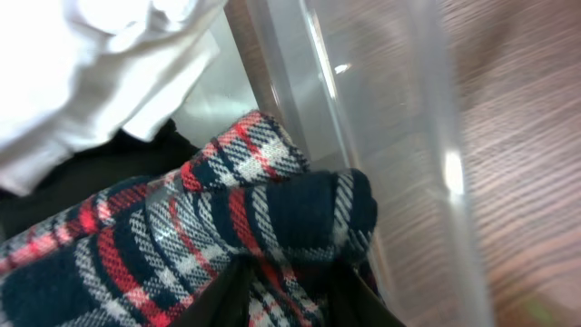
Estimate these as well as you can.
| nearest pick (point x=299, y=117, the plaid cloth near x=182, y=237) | the plaid cloth near x=182, y=237 |
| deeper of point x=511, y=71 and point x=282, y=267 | point x=511, y=71 |
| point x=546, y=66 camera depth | 0.205 m |
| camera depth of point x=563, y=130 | 0.217 m |
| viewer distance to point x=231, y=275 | 0.076 m |
